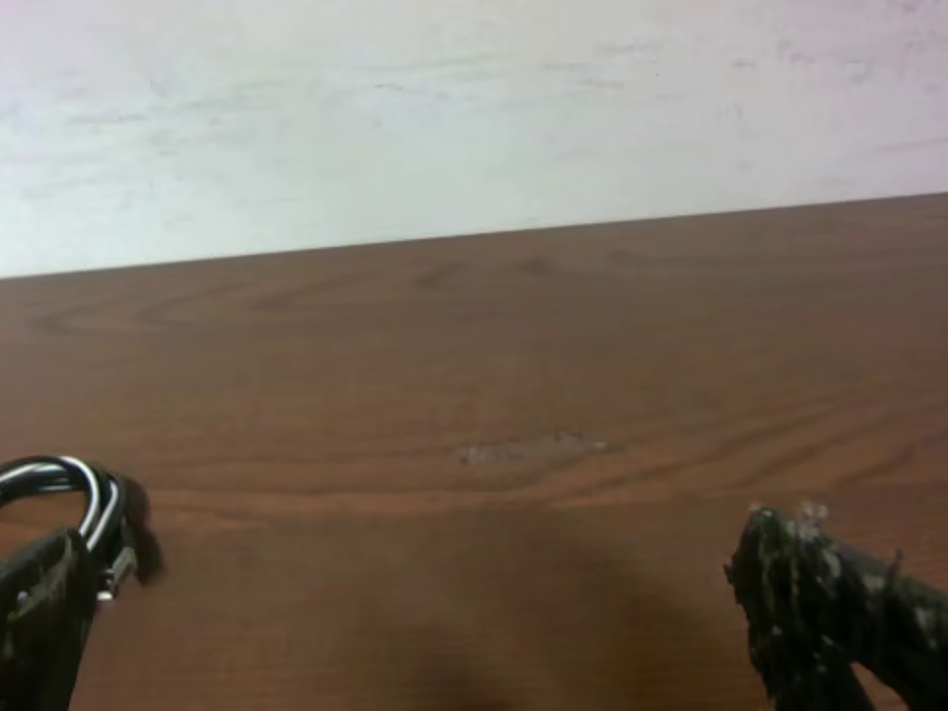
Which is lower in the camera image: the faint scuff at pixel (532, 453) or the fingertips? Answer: The fingertips are lower in the camera image.
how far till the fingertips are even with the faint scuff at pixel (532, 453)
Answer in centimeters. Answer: Along the tool axis, the faint scuff at pixel (532, 453) sits beyond the tool tip by 22.9 cm.
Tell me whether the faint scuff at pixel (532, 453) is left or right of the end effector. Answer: The faint scuff at pixel (532, 453) is positioned to the gripper's right.
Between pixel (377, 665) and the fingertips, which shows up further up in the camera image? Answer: The fingertips are further up in the camera image.
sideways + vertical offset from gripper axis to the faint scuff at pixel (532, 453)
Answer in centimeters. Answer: To center the faint scuff at pixel (532, 453) on the tool axis, the gripper moves 7.3 cm to the right and 12.7 cm down.
